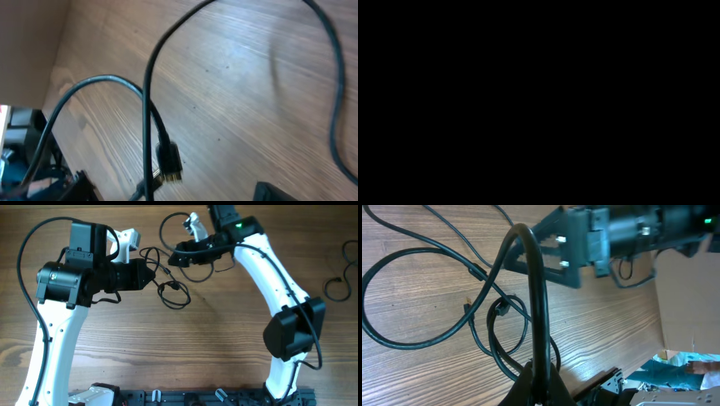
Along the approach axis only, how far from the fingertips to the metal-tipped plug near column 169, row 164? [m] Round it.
about 0.05 m
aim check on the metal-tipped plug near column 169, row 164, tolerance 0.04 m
yes
